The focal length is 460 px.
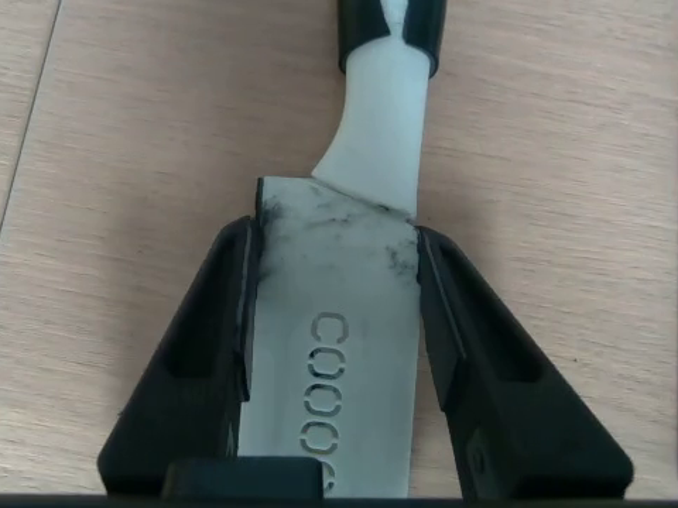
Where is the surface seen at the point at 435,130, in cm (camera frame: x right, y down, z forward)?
(3.0, -3.9, 14.7)

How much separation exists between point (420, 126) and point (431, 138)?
0.037 feet

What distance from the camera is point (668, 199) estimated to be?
0.509 ft

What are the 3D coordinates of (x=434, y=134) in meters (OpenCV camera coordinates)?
(0.029, -0.037, 0.146)

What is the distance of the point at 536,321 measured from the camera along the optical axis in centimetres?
14.6

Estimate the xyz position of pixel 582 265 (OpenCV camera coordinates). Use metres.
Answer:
(0.075, 0.004, 0.149)

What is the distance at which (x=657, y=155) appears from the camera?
155 millimetres

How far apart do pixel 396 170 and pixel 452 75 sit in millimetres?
42

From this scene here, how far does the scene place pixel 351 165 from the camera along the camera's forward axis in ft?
0.426

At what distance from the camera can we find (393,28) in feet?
0.440

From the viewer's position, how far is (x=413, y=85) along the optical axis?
135mm

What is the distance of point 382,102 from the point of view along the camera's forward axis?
133 millimetres

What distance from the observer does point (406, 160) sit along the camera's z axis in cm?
13.4

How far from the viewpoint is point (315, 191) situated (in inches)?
4.95
